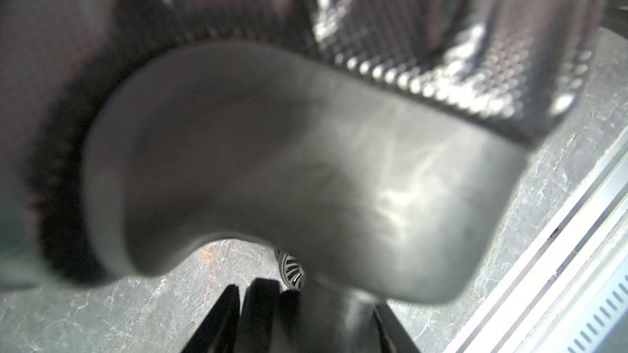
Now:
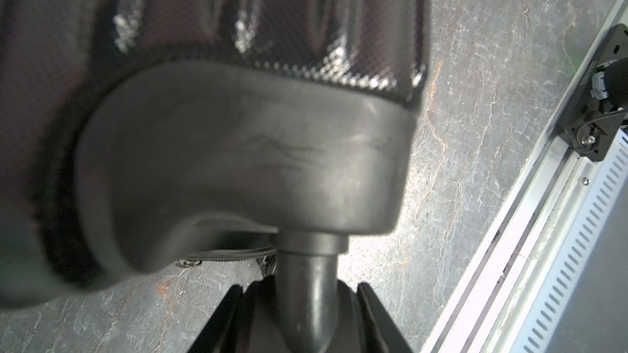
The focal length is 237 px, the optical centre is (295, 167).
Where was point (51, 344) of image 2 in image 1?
[111, 293]
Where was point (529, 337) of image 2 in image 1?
[575, 339]
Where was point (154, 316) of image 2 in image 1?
[198, 278]
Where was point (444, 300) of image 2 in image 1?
[486, 293]
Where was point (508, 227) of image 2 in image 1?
[571, 224]
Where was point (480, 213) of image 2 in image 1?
[540, 206]
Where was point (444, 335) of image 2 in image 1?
[481, 327]
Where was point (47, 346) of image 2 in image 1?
[107, 293]
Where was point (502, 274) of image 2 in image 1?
[555, 273]
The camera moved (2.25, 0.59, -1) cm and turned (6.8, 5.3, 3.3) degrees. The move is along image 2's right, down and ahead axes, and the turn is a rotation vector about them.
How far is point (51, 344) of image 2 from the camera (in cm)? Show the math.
Match in image 1: (111, 293)
Lens distortion: small, but non-square pixels can throw off triangulation
Depth ≈ 21.5 cm
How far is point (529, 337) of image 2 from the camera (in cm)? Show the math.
Match in image 1: (575, 339)
Lens distortion: small, but non-square pixels can throw off triangulation
Depth ≈ 28.4 cm
